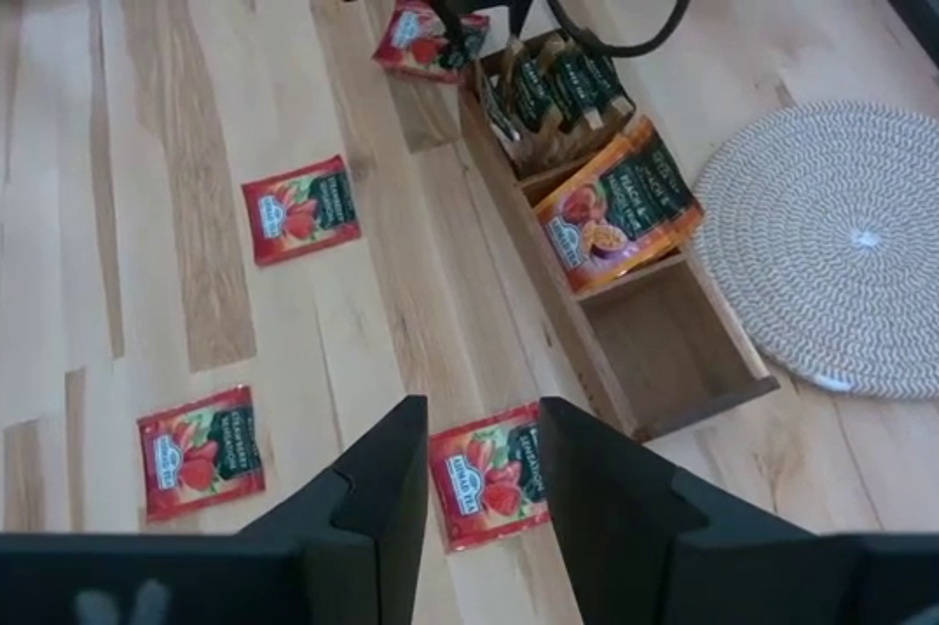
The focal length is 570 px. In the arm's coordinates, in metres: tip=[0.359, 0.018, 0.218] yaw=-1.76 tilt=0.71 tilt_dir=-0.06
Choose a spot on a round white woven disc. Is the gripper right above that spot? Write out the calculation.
Round white woven disc: at (840, 241)
Going straight down, the gripper lands at: (491, 486)
Gap right in the image ≈ 0.214 m
Gap up in the image ≈ 0.141 m
Image right, in the arm's axes = (cos(yaw), sin(yaw)) = (cos(-1.76), sin(-1.76)) = (-0.188, -0.982)
Image up, in the arm's axes = (-sin(yaw), cos(yaw)) = (0.982, -0.188)
Move = gap right × image right + gap up × image up = 0.214 × (-0.188, -0.982) + 0.141 × (0.982, -0.188) = (0.098, -0.237) m
New position = tip + move = (0.359, 0.018) + (0.098, -0.237) = (0.457, -0.219) m
Length of the move = √(0.098² + (-0.237)²) = 0.256 m
Lined up (within 0.02 m)? 0.256 ≥ 0.02, so no
